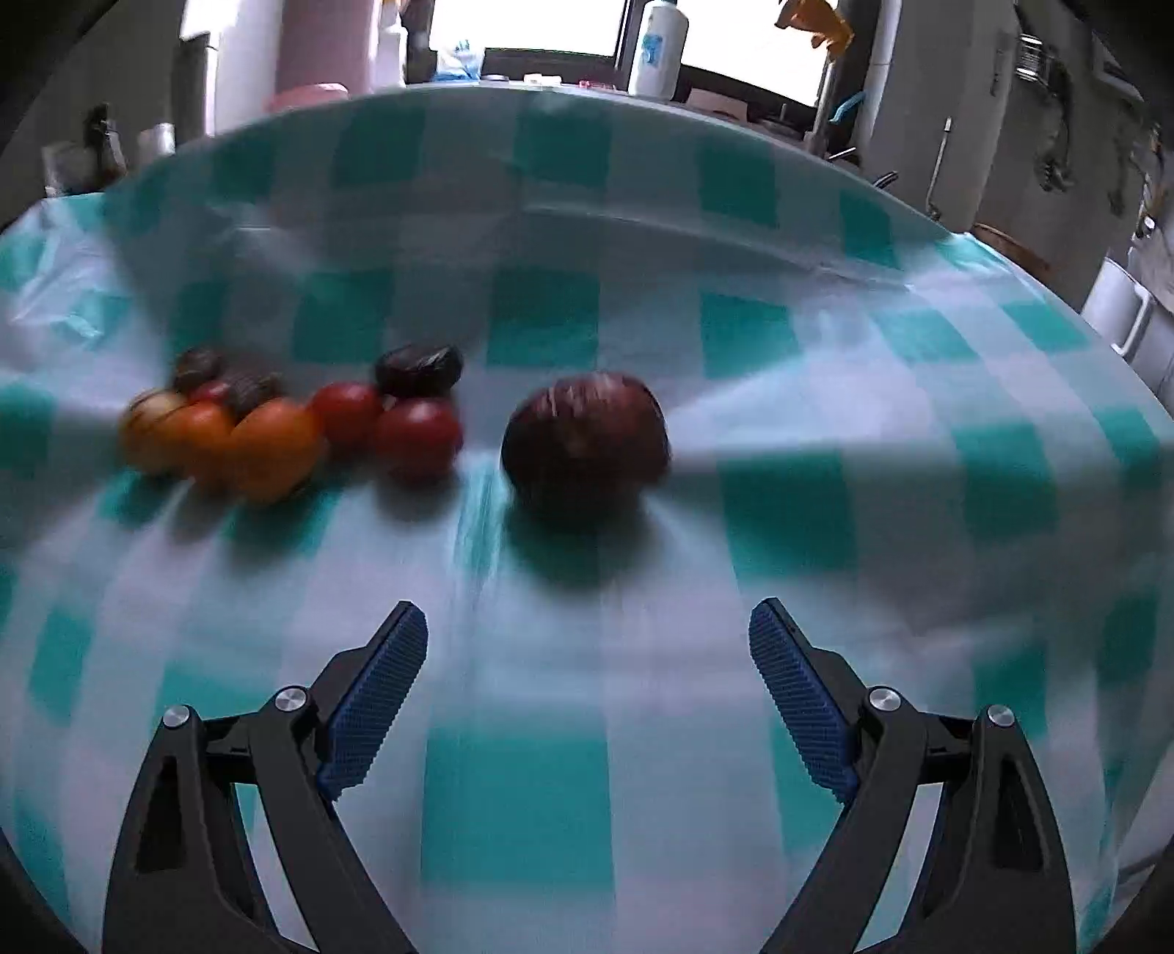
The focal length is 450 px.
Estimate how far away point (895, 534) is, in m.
0.160
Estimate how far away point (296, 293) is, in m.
0.200
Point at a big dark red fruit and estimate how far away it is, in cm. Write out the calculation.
Pixel: (585, 435)
Edges: (509, 480), (659, 405)
Apparent span = √((659 - 509)² + (480 - 405)²) = 168 px
Real span ≈ 6.4 cm
Depth = focal length × real span / apparent span = 450 × 6.4 / 168 = 17.1 cm
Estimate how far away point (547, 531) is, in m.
0.182
